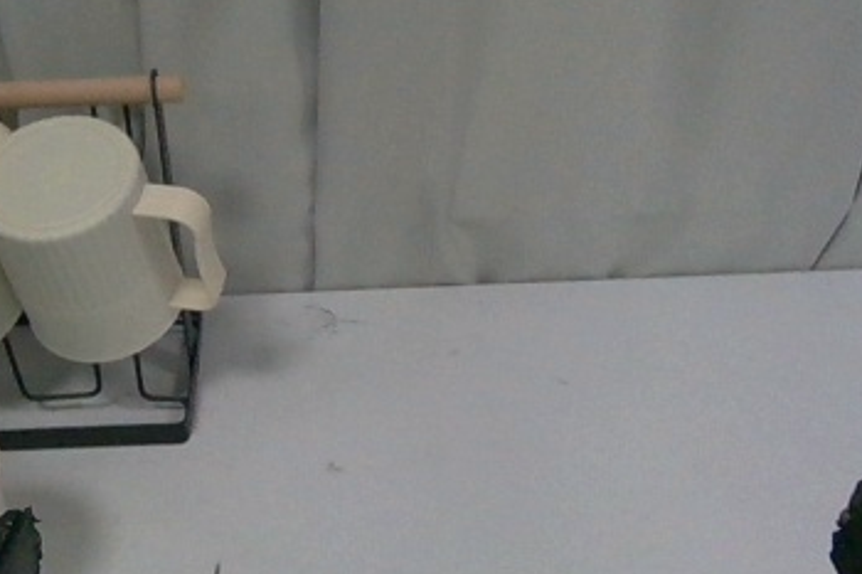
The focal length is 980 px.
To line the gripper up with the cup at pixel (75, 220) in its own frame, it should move 112 mm to the left and 110 mm down.
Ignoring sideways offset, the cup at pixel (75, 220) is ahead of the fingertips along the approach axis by 297 mm.
